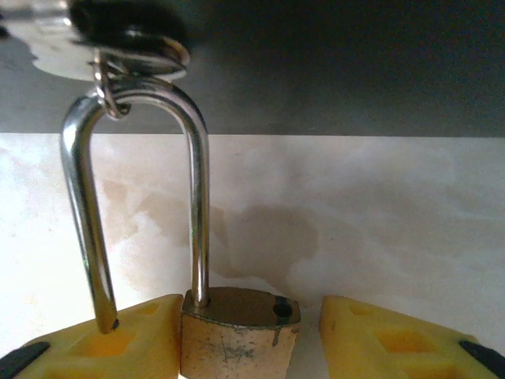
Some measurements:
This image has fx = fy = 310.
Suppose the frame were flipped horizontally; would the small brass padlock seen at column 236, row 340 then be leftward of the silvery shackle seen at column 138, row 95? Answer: yes
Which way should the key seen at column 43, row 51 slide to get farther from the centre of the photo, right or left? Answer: left
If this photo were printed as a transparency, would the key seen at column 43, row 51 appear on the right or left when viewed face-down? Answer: right
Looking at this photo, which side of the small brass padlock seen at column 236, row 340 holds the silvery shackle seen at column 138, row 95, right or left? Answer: left
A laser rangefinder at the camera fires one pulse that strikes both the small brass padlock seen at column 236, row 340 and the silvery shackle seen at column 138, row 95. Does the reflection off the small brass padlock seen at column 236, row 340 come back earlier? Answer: no
